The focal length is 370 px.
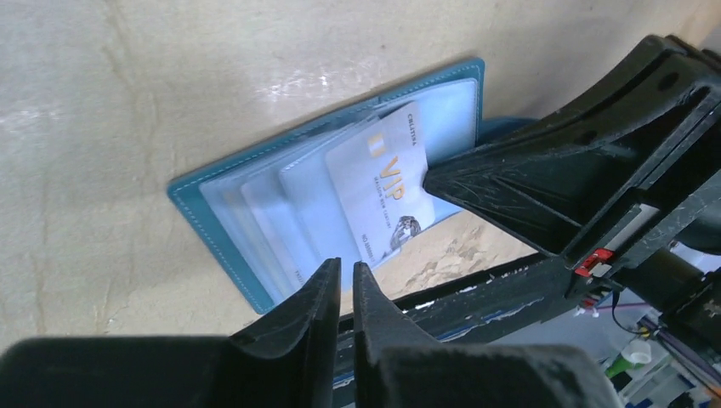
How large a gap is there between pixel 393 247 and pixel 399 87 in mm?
94

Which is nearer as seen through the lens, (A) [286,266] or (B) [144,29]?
(B) [144,29]

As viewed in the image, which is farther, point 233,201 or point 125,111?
point 233,201

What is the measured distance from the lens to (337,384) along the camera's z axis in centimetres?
10.3

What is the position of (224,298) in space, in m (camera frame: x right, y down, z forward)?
(-0.080, 0.052, 0.205)

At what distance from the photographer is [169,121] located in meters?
0.14

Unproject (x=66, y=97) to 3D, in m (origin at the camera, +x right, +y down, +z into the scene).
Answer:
(-0.100, -0.037, 0.120)

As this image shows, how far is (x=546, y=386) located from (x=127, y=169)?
0.16 m

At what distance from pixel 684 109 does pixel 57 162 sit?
0.757 ft

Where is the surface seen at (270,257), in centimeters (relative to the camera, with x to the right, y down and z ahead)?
(-4.9, 2.6, 18.7)

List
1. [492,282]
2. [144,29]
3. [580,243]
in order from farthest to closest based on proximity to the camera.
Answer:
[492,282]
[580,243]
[144,29]

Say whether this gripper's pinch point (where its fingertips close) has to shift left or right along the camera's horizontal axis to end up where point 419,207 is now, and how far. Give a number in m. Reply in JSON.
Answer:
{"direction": "right", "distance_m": 0.039}

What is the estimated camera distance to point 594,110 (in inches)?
6.56

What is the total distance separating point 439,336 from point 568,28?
0.877ft

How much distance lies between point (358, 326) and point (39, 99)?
0.13 m

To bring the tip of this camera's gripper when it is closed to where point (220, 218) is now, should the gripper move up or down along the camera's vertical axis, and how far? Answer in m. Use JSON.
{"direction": "up", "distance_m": 0.019}

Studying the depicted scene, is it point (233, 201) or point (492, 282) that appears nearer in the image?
point (233, 201)

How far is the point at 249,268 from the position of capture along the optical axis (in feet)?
0.62

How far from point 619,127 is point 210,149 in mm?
167

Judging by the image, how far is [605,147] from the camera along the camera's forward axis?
152 millimetres

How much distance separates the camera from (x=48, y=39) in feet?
0.36

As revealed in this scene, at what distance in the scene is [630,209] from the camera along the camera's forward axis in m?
0.15

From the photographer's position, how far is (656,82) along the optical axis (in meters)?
0.14

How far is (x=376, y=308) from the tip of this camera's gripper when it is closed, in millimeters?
56

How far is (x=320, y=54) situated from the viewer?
5.87 inches

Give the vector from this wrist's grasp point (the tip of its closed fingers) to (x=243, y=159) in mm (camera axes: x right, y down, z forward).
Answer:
(-45, -45, 9)

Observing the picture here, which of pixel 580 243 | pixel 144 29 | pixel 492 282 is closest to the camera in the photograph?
pixel 144 29
